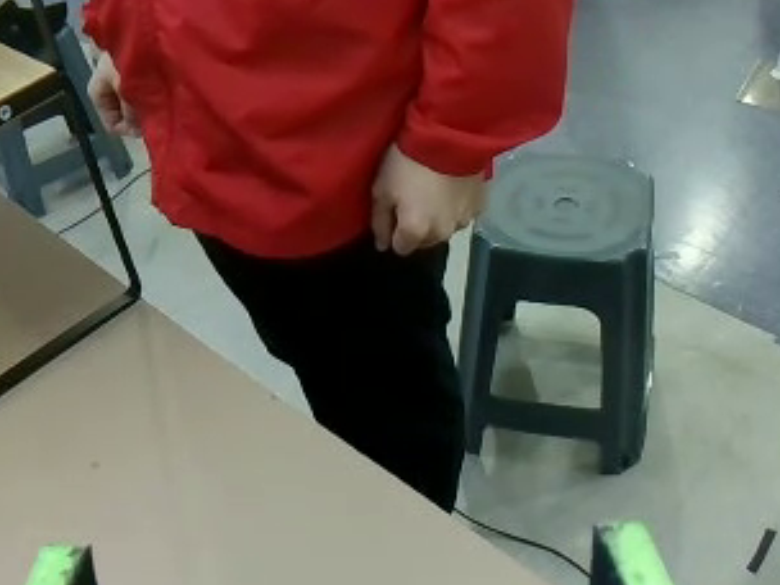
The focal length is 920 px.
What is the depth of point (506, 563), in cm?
39.5
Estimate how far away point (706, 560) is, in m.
1.237
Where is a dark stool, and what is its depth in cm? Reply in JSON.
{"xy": [565, 237], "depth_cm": 126.6}
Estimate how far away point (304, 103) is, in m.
0.612
